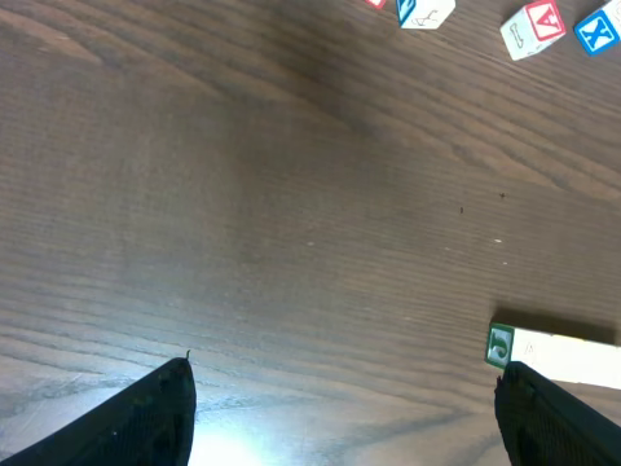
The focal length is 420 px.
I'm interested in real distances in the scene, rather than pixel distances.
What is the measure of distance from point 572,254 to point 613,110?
0.14 m

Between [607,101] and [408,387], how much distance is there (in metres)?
0.30

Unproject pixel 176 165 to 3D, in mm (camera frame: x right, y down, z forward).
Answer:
(-83, -42, 271)

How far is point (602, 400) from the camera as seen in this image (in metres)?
0.31

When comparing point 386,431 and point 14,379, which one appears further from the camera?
point 386,431

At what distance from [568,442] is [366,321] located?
22.2 centimetres

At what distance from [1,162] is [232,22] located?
162 mm

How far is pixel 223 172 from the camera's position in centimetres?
27.5

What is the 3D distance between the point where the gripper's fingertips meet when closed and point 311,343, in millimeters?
185

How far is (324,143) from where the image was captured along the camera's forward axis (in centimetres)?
29.0

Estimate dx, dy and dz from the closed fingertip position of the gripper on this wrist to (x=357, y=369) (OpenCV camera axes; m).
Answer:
(0.025, 0.058, 0.185)

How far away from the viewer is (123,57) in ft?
0.89

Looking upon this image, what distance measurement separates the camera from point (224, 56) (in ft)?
0.93

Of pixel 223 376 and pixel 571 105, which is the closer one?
pixel 223 376

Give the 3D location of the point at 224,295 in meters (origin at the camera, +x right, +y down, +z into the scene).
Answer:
(-0.053, 0.039, 0.269)

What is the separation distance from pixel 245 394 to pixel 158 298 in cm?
7.9

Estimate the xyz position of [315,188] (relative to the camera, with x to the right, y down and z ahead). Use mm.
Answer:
(4, -30, 286)

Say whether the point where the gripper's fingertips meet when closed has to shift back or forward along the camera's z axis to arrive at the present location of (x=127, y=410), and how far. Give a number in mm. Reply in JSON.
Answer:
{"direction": "back", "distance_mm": 23}

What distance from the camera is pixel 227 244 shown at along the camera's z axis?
27.2 centimetres

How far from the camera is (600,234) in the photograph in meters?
0.33

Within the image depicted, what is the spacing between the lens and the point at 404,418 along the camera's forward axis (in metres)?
0.28

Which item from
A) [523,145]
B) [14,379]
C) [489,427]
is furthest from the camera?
[523,145]

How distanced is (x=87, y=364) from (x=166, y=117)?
154 millimetres

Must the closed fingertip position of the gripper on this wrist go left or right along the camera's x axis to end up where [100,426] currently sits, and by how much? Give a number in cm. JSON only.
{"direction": "left", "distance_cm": 3.9}

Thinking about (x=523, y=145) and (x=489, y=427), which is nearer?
(x=489, y=427)

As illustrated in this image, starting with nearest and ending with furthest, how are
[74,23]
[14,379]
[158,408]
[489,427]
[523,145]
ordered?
1. [158,408]
2. [14,379]
3. [74,23]
4. [489,427]
5. [523,145]

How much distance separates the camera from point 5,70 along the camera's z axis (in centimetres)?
25.8
